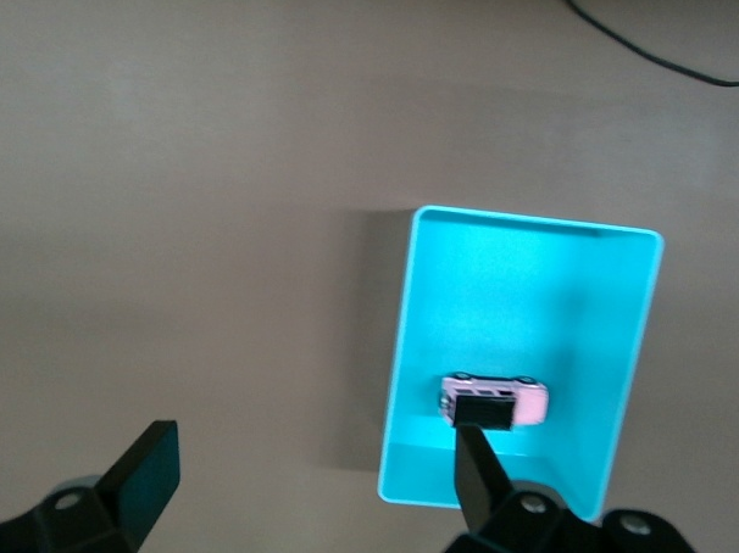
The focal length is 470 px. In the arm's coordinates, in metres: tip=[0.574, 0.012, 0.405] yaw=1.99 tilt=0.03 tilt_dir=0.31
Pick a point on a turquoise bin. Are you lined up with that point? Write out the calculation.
Turquoise bin: pixel (539, 297)
Going straight down, the gripper lands at: (340, 267)
Offset right in the image ≈ 0.228 m
Offset up in the image ≈ -0.039 m
Image right, in the arm's axes = (cos(yaw), sin(yaw)) = (cos(1.99), sin(1.99)) = (-0.407, 0.913)
Image up, in the arm's axes = (-sin(yaw), cos(yaw)) = (-0.913, -0.407)
Move = offset right × image right + offset up × image up = 0.228 × (-0.407, 0.913) + (-0.039) × (-0.913, -0.407) = (-0.057, 0.224) m
New position = tip + move = (0.574, 0.012) + (-0.057, 0.224) = (0.517, 0.236) m
Length of the move = √((-0.057)² + 0.224²) = 0.231 m
Lined up (within 0.02 m)? 0.231 ≥ 0.02, so no
